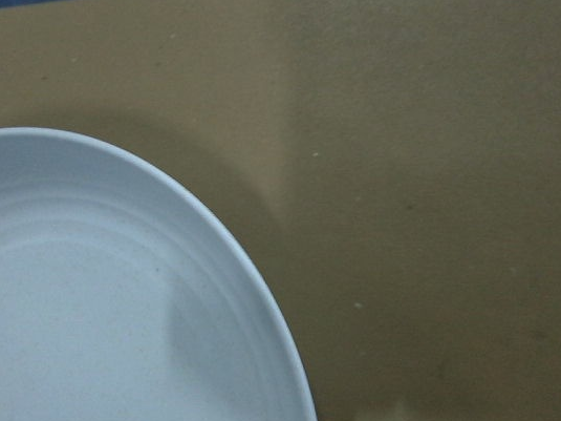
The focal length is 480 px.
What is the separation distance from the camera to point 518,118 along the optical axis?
0.540 feet

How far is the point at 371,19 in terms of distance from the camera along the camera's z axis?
0.176 meters

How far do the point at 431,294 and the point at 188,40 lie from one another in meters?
0.131

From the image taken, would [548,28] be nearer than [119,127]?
Yes

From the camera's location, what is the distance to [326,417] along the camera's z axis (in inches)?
6.69

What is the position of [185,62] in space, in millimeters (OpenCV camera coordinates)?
(-37, -58, 189)

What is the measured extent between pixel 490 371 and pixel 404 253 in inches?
1.85

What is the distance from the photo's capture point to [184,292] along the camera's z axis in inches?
6.97

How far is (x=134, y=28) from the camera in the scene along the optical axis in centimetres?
19.4

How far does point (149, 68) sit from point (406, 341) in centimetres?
14.1

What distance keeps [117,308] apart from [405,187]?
4.59 inches

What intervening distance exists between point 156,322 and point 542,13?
174mm

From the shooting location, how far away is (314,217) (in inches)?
6.89

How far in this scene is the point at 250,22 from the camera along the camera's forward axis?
0.605 ft

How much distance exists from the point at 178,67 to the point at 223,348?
10.8cm

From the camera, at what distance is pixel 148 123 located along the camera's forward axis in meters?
0.190

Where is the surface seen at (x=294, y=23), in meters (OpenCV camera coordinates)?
(0.005, -0.070, 0.181)

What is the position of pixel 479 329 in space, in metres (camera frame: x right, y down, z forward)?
(0.066, 0.039, 0.163)

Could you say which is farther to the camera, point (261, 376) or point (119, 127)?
point (119, 127)

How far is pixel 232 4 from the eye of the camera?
0.611ft

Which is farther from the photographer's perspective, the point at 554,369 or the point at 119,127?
the point at 119,127
